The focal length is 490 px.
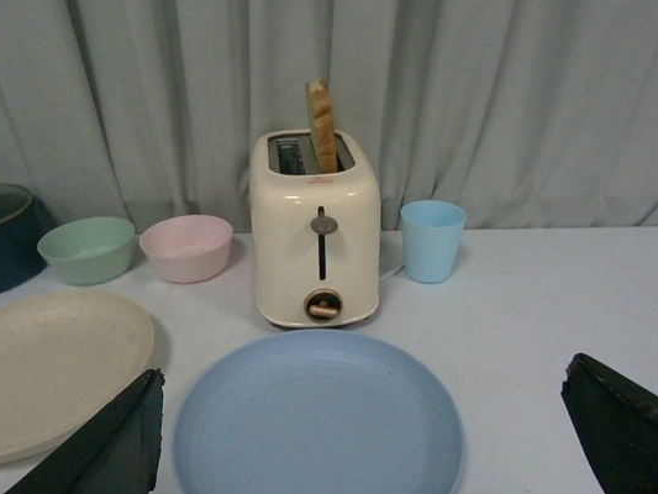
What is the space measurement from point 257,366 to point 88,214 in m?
0.387

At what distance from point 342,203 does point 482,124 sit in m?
0.277

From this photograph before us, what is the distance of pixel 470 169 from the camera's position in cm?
67.0

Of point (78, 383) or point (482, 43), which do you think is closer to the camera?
point (78, 383)

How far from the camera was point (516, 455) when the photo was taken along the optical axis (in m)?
0.388

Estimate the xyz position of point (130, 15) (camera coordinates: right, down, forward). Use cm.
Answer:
(-21.8, -25.4, 53.3)

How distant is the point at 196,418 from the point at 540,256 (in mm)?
491

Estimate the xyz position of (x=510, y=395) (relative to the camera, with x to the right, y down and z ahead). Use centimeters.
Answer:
(16.3, 13.4, 44.5)

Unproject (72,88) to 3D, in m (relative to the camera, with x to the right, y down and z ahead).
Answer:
(-0.309, -0.191, 0.579)

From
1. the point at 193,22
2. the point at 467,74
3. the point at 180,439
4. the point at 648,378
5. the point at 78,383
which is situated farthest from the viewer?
the point at 467,74

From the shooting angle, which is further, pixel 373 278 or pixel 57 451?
pixel 373 278

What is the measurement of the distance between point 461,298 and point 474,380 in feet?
0.451

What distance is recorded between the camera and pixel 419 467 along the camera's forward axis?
365 mm

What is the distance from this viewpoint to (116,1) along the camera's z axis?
1.787ft

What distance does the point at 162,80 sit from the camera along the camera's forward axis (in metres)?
0.575

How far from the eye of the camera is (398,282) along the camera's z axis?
606mm

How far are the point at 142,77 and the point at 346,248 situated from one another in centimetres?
32.3

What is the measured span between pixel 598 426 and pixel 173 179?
2.035 ft

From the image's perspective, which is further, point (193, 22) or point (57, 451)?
point (193, 22)

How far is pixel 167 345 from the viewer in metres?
0.498

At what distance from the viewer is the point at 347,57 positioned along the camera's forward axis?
22.65 inches

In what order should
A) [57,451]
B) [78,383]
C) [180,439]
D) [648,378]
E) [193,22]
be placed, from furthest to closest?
[193,22] → [648,378] → [78,383] → [180,439] → [57,451]

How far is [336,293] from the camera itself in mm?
490
